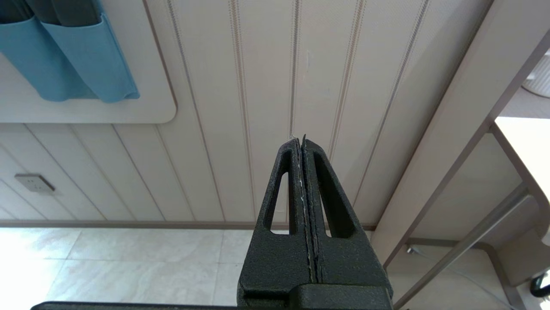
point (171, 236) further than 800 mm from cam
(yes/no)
Yes.
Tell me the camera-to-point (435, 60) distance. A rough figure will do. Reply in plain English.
Point (435, 60) lies at roughly 614 mm from the camera.
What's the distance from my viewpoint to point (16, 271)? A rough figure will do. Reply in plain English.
From where the picture was taken, point (16, 271) is about 1070 mm away.
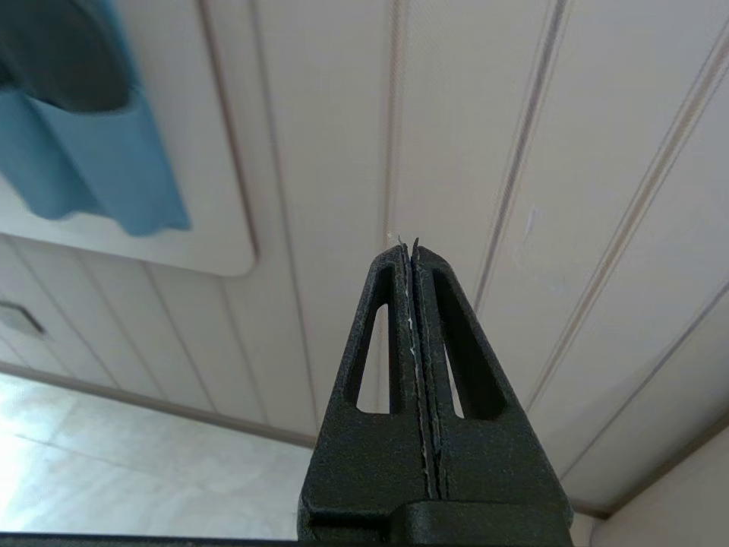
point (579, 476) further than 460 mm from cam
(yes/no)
Yes.
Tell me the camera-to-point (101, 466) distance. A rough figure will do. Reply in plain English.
Point (101, 466) lies at roughly 1083 mm from the camera.
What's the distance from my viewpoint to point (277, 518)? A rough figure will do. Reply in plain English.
From where the picture was taken, point (277, 518) is about 1001 mm away.
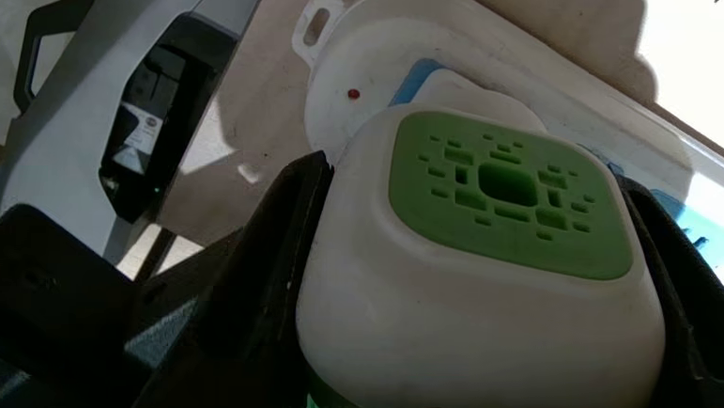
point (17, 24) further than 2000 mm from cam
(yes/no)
No.
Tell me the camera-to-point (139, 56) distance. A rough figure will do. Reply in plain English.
Point (139, 56) lies at roughly 751 mm from the camera.
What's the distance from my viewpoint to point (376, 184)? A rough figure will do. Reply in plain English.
From where the picture was taken, point (376, 184) is about 83 mm away.
